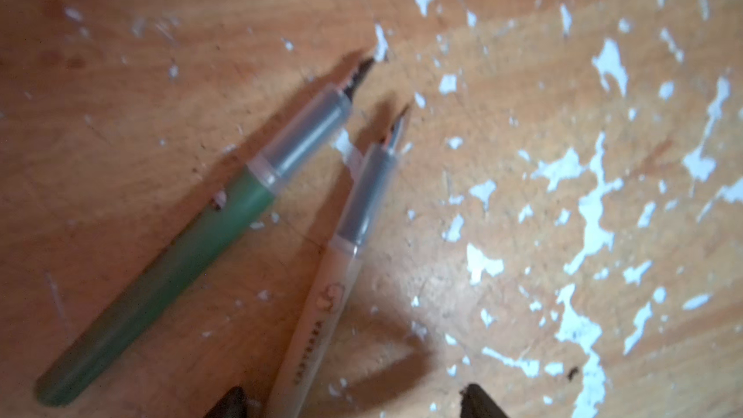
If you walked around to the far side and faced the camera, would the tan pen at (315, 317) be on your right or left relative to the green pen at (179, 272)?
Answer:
Left
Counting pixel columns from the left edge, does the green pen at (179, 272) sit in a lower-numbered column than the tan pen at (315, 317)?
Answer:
Yes
